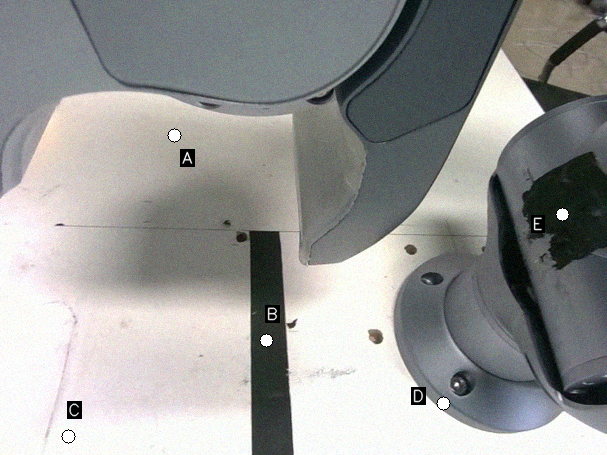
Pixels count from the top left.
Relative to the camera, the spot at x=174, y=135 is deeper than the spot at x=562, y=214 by 14.9cm.
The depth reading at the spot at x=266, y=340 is 20.5cm.
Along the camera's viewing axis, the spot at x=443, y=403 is 19.4cm out.
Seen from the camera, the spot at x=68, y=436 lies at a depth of 16.7cm.
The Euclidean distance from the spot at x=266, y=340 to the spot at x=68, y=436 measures 9.9cm.
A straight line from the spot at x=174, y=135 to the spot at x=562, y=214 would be 25.7cm long.
